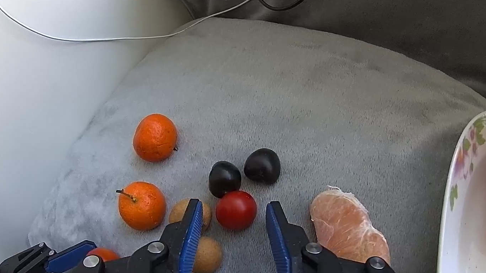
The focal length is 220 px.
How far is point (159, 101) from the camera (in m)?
0.225
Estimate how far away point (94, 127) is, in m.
0.259
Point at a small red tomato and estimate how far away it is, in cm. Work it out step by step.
Location: (235, 211)
Endpoints: (215, 210), (256, 210)
Size in the image = 256 − 215 = 41 px
True size ≈ 2.4 cm
Distance from the camera = focal length × true size / size in the image = 220 × 2.4 / 41 = 12.9 cm
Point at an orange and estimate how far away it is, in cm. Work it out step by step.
Location: (156, 133)
Endpoints: (149, 161), (161, 114)
Size in the image = √((161 − 149)² + (161 − 114)²) = 49 px
True size ≈ 4.0 cm
Distance from the camera = focal length × true size / size in the image = 220 × 4.0 / 49 = 18.0 cm
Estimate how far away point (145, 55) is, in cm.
31.0
